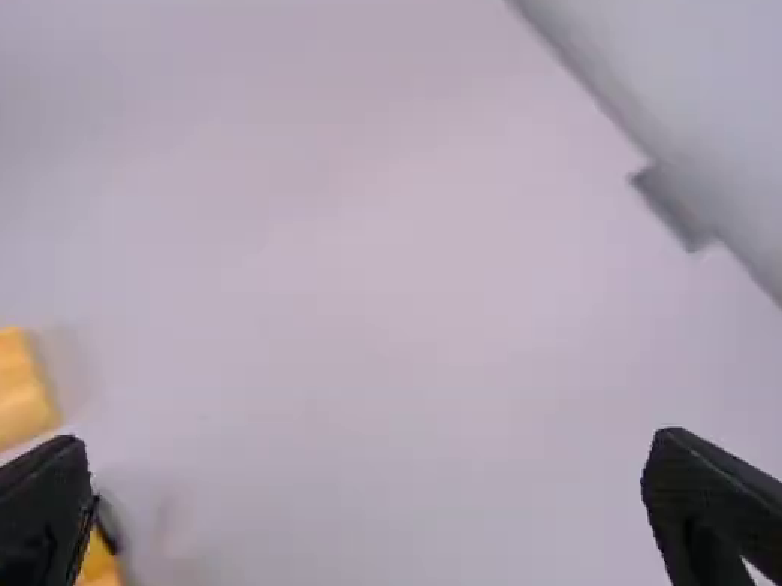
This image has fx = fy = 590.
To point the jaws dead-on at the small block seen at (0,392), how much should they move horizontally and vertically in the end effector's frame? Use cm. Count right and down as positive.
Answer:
[-15.7, 8.9]
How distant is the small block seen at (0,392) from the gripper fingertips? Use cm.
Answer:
21.9
